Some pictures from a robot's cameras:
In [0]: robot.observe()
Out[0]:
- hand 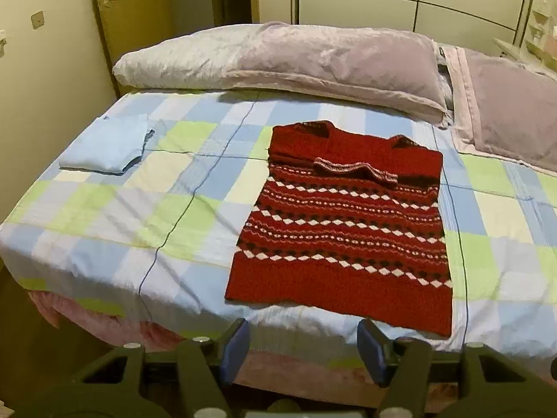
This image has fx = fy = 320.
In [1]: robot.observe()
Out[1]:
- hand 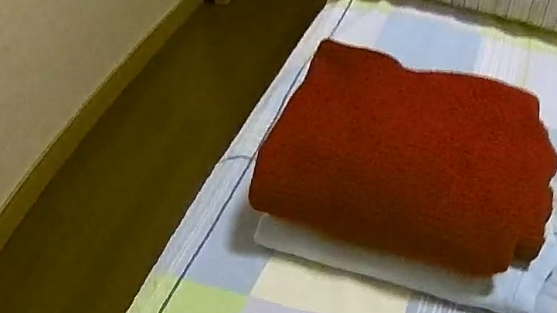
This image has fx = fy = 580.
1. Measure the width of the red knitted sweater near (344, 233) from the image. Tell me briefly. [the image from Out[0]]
Just about 38.9 centimetres.
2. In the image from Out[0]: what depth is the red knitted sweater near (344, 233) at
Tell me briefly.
Roughly 59.0 centimetres from the viewpoint.
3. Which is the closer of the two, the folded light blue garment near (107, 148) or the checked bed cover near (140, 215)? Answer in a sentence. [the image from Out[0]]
The checked bed cover is nearer the lens.
